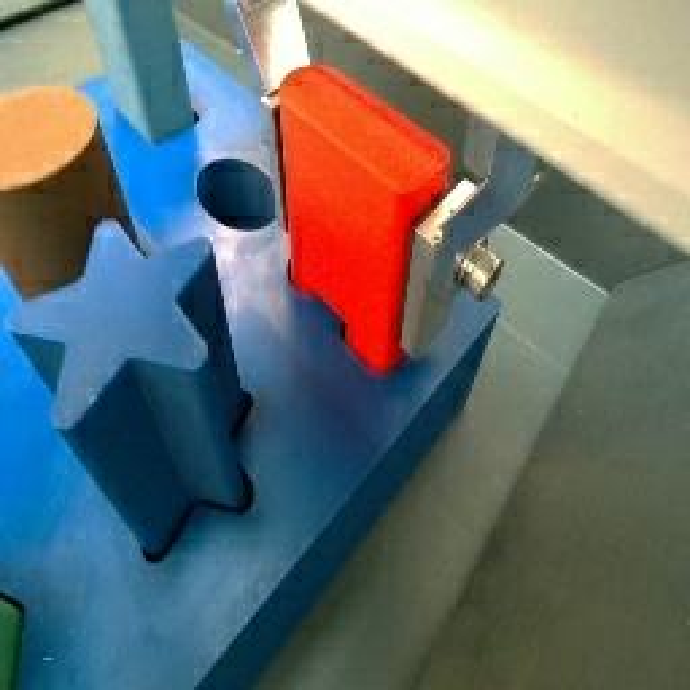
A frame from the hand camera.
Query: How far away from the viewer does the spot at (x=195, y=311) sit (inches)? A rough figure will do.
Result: 4
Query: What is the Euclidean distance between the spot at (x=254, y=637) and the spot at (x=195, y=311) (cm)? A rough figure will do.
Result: 7
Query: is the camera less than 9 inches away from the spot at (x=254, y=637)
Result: yes
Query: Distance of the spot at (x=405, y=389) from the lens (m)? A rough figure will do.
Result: 0.14
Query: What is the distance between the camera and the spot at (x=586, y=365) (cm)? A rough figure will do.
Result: 20
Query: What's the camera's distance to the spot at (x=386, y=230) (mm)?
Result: 107
